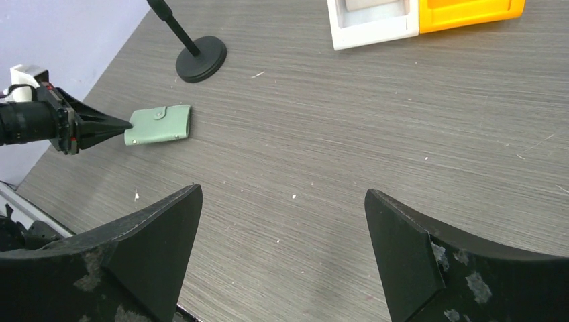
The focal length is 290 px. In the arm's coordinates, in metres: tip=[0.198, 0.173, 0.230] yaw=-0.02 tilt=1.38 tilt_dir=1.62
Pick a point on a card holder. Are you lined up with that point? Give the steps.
Card holder: at (160, 123)
Going straight down, the gripper lands at: (348, 260)
Error right in the image: about -0.292 m
Error up in the image: about 0.236 m
Image right, in the arm's axes = (cos(yaw), sin(yaw)) = (cos(-0.02), sin(-0.02)) = (1.000, -0.020)
Image up, in the arm's axes = (-sin(yaw), cos(yaw)) = (0.020, 1.000)
Move = error right * image right + error up * image up = -0.292 * (1.000, -0.020) + 0.236 * (0.020, 1.000) = (-0.287, 0.242) m
New position = tip + move = (0.198, 0.173) + (-0.287, 0.242) = (-0.089, 0.415) m
Length of the move = sqrt((-0.287)^2 + 0.242^2) = 0.375 m
Lined up (within 0.02 m)? 0.375 >= 0.02, so no
